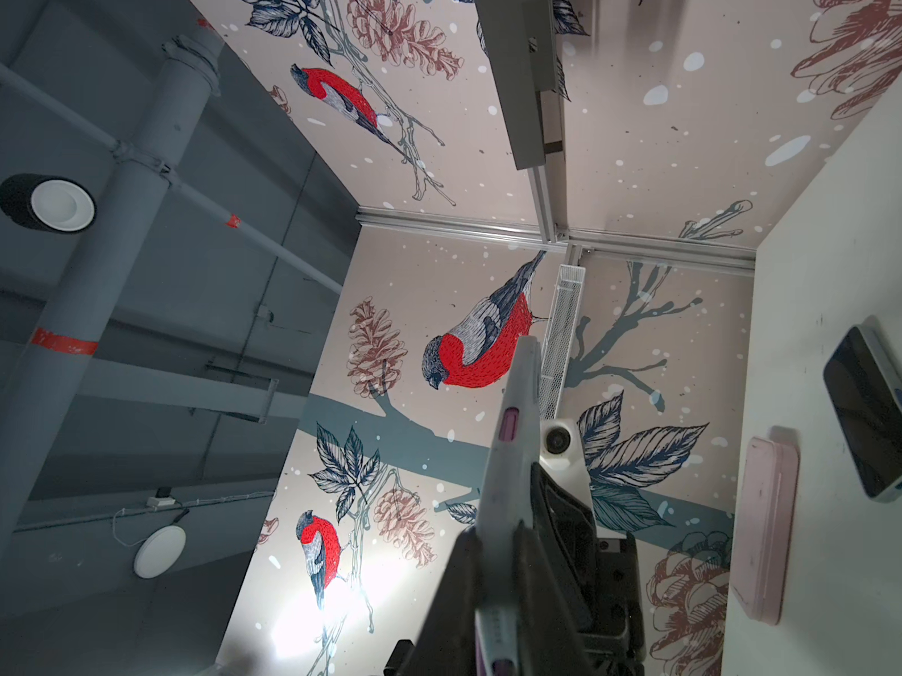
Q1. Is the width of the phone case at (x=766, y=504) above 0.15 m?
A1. No.

